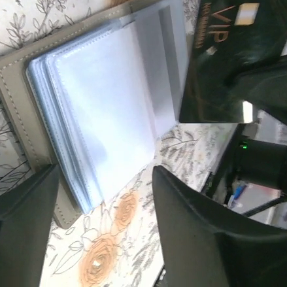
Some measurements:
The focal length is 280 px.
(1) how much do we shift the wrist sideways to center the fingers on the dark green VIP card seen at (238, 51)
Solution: 3.1 inches right
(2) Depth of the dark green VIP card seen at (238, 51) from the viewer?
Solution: 6.5 inches
